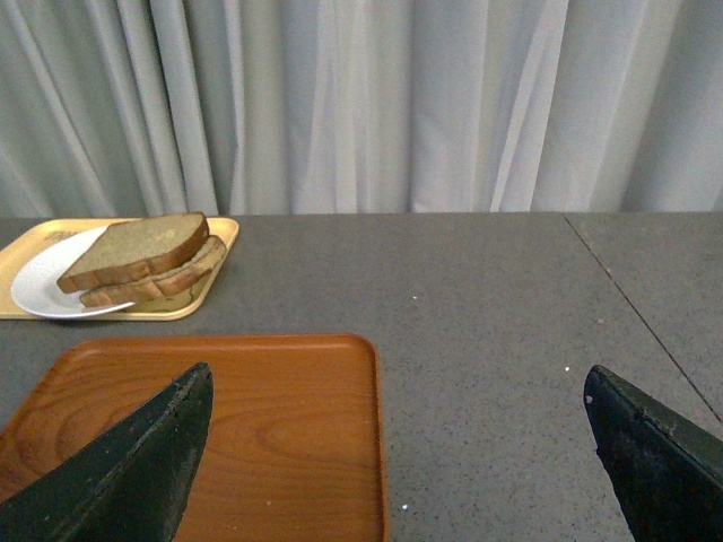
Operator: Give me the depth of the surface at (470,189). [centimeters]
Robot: Roughly 65.0cm
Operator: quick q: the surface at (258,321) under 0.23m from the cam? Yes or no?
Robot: No
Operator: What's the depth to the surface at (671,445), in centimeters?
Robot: Roughly 7.4cm
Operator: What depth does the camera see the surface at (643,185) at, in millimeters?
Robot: Roughly 682mm
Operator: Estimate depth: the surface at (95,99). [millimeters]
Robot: Roughly 617mm
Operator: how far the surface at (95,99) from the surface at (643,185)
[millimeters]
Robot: Roughly 809mm
